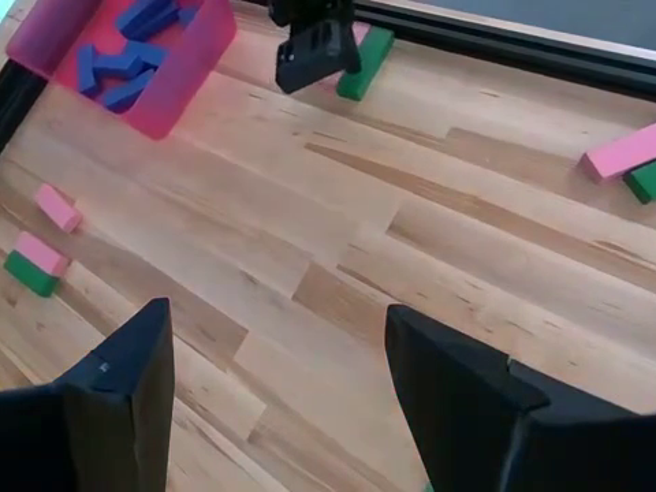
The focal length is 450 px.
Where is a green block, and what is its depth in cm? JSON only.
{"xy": [376, 43], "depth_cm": 42.9}
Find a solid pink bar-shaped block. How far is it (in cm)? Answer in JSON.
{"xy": [55, 204], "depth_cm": 52.2}
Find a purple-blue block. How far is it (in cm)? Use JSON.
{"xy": [120, 96], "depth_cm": 52.9}
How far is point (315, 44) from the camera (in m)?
0.313
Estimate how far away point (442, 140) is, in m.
0.392
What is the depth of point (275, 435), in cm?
36.9
